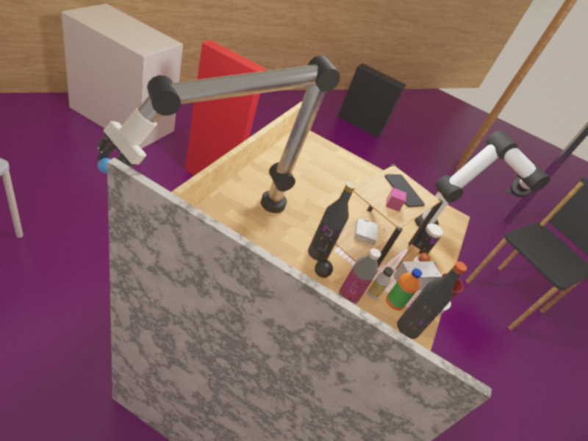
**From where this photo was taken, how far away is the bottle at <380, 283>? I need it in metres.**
1.28

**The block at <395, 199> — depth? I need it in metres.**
1.28

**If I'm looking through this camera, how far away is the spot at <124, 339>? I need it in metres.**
1.37

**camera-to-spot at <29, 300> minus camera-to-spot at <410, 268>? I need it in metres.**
0.55

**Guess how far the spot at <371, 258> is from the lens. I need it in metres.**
1.18

